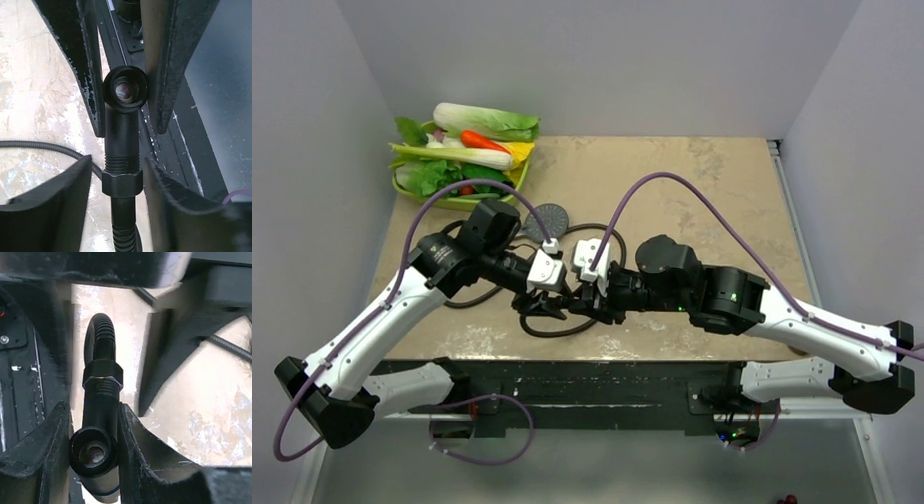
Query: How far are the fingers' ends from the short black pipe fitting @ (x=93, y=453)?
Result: It's 22 millimetres.
